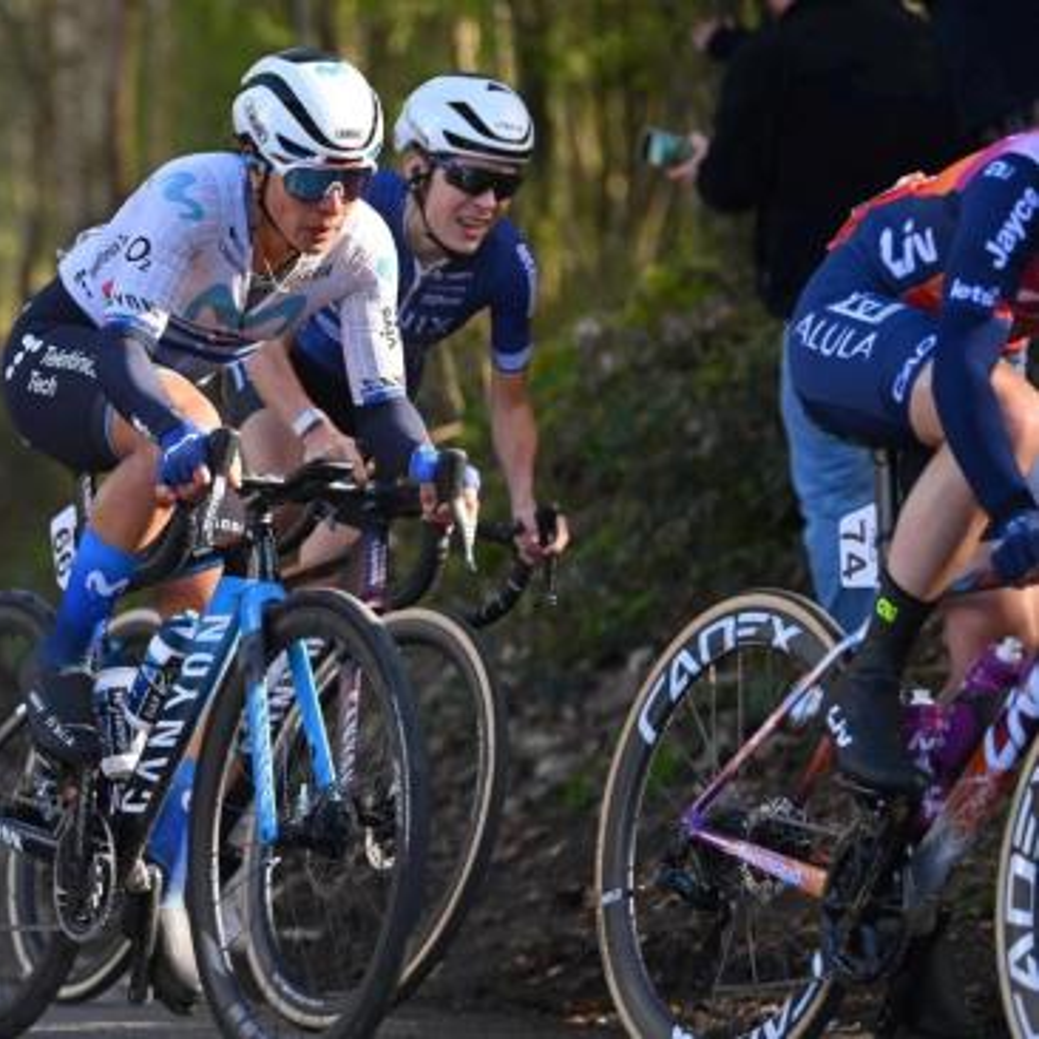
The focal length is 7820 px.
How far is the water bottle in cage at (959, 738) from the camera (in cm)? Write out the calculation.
Endpoints: (1029, 654), (924, 818)
True size ≈ 33.0 cm
Size in the image = √((1029 − 924)² + (818 − 654)²) = 195 px
Distance = focal length × true size ÷ size in the image = 7820 × 33.0 ÷ 195 = 1323.4 cm
